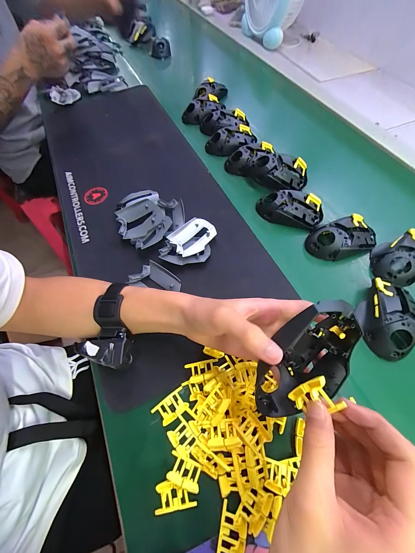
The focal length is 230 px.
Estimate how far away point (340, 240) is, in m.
0.362
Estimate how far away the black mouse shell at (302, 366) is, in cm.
20.2
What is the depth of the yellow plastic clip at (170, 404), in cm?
28.2
